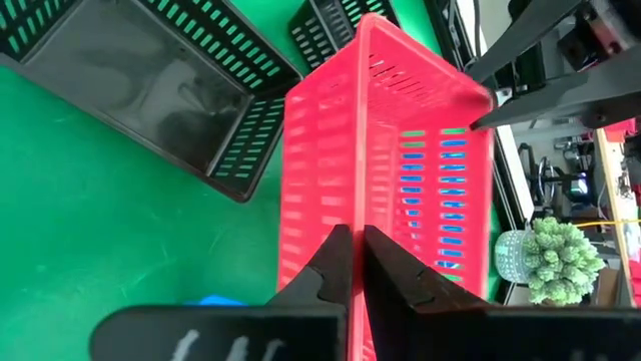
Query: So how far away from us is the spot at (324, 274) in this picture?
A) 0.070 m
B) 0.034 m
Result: A) 0.070 m
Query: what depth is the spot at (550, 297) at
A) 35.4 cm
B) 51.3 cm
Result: B) 51.3 cm
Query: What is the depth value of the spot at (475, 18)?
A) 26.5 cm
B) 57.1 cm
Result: B) 57.1 cm
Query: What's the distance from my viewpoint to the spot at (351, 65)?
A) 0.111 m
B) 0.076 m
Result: A) 0.111 m
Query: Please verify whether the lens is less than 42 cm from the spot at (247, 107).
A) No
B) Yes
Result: B) Yes
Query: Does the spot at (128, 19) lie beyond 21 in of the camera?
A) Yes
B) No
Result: B) No
